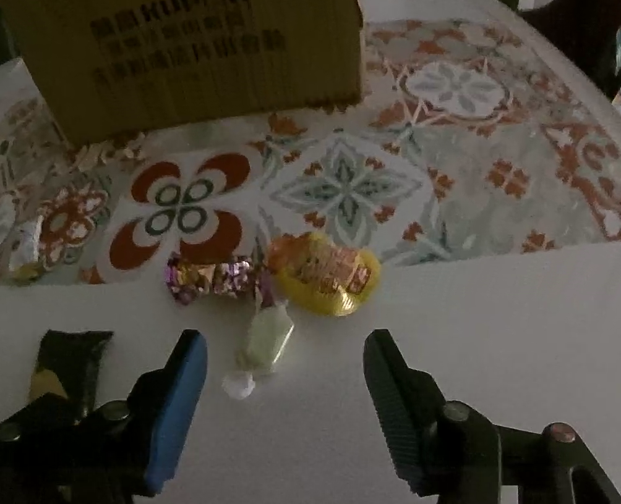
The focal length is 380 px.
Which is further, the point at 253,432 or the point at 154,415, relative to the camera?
the point at 253,432

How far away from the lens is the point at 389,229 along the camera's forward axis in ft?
0.576

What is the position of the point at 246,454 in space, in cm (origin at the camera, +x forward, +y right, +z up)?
(12.3, -2.2, -7.4)

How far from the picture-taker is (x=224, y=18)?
18.3 cm

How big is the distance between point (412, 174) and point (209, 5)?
5.80 inches

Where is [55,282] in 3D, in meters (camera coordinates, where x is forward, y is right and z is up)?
(0.179, -0.141, -0.019)

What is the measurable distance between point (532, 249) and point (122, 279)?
0.658 feet

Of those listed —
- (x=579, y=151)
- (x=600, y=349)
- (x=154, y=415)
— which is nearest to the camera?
(x=154, y=415)

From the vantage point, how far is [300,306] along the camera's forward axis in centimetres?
15.7

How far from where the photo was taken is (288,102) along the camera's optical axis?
236mm

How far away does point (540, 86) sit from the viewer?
0.238m

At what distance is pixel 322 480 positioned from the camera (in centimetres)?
11.6

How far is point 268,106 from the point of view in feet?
0.782

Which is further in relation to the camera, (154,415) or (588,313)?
(588,313)

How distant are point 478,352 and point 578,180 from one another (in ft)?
0.422

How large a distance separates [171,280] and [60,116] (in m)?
0.179

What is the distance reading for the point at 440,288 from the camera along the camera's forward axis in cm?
15.5

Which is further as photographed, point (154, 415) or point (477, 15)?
point (477, 15)

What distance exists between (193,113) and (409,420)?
23.2 cm

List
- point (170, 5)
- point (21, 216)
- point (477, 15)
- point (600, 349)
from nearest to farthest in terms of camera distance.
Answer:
point (600, 349) < point (170, 5) < point (21, 216) < point (477, 15)

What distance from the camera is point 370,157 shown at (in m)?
0.206

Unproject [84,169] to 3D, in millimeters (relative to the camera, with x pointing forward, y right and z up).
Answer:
(237, -163, 59)

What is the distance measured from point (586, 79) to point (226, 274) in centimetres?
32.9
